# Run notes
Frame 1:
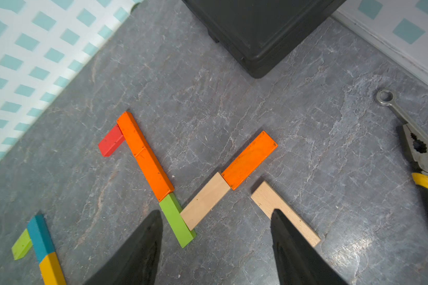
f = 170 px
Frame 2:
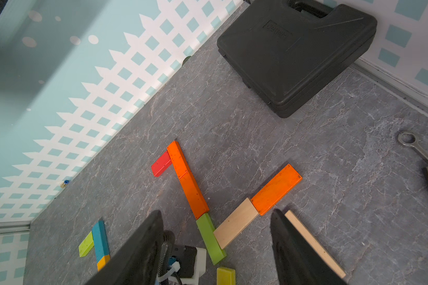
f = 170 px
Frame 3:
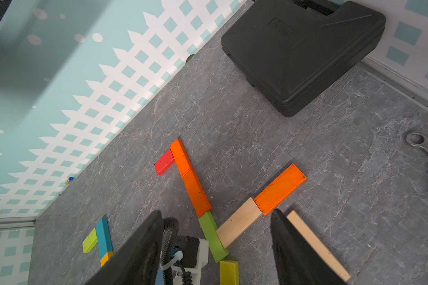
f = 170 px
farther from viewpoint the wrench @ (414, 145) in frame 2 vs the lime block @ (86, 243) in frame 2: lime block
